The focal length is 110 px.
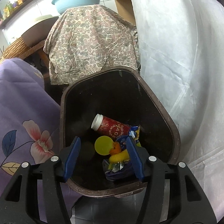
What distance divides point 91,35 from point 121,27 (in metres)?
0.18

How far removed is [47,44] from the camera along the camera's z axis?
435 mm

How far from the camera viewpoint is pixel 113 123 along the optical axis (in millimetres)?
384

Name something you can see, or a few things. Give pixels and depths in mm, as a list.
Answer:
- dark bin (176, 136): 146 mm

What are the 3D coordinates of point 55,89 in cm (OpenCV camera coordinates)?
(-42.8, -17.6, 71.9)

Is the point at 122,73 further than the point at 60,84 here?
No

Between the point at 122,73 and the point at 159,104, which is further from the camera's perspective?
the point at 122,73

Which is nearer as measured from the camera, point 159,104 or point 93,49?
point 159,104

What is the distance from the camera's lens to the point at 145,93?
0.23m

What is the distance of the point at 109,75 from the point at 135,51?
40.2cm

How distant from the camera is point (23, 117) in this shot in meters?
0.18

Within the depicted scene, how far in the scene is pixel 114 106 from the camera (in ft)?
1.28

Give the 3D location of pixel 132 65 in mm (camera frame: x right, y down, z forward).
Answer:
(130, -290, 615)

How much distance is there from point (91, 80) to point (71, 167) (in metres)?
0.27

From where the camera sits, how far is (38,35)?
0.38 meters

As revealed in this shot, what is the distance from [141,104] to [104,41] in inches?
17.55

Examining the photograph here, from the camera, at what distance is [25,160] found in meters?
0.13

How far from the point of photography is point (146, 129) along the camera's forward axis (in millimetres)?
281
